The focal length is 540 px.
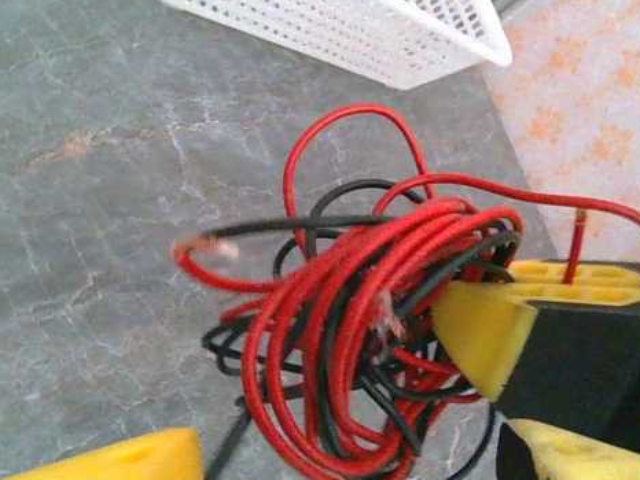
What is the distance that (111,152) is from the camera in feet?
0.986

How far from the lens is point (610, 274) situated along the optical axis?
177 mm

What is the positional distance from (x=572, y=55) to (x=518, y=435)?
75.3 centimetres

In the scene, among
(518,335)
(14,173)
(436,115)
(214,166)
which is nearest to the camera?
(518,335)

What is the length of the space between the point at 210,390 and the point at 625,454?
232 millimetres

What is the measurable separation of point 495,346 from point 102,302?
18.9cm

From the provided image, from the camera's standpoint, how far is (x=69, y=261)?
26.0 centimetres

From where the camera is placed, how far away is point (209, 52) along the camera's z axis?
15.24 inches

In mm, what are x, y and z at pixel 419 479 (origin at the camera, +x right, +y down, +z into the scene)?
(65, 156, 344)

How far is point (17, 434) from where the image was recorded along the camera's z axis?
0.216 m

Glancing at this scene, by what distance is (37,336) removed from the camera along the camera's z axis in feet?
0.777

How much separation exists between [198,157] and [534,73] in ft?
1.923

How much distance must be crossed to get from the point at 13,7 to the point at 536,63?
2.168 feet

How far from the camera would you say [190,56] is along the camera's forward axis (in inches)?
14.68

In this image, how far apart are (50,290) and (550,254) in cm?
55.4

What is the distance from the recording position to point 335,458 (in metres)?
0.129

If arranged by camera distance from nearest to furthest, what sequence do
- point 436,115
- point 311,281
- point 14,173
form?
point 311,281, point 14,173, point 436,115

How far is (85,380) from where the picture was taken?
0.241m

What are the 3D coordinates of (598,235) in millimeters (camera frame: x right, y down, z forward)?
(357, -6, 675)

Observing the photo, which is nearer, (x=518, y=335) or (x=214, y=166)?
(x=518, y=335)

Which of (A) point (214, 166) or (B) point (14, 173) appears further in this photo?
(A) point (214, 166)

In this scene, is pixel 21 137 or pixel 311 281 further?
pixel 21 137

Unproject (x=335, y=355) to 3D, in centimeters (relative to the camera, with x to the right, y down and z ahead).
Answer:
(0.4, 2.6, 12.2)
